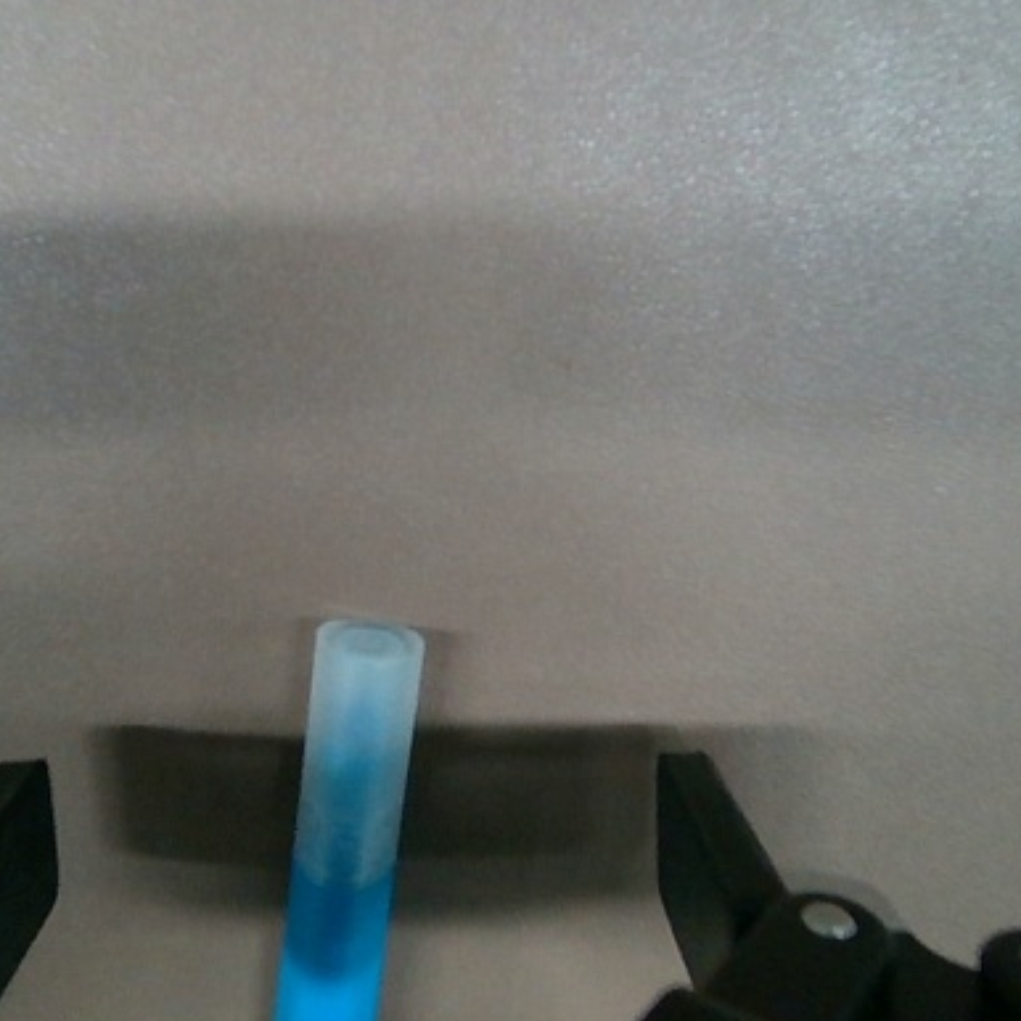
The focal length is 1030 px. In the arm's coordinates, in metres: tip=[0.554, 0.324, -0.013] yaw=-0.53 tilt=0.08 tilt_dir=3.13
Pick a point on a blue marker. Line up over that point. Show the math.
Blue marker: pixel (368, 662)
Spot straight below the gripper: (356, 773)
Gap right in the picture ≈ 0.005 m
Gap up in the picture ≈ 0.026 m
Picture right, in the arm's axes = (cos(yaw), sin(yaw)) = (cos(-0.53), sin(-0.53)) = (0.863, -0.506)
Picture up, in the arm's axes = (-sin(yaw), cos(yaw)) = (0.506, 0.863)
Move = gap right × picture right + gap up × picture up = 0.005 × (0.863, -0.506) + 0.026 × (0.506, 0.863) = (0.017, 0.020) m
Target = tip + move = (0.554, 0.324) + (0.017, 0.020) = (0.571, 0.344) m
Length of the move = √(0.017² + 0.020²) = 0.026 m
Already lined up (within 0.02 m)? 0.026 ≥ 0.02, so no
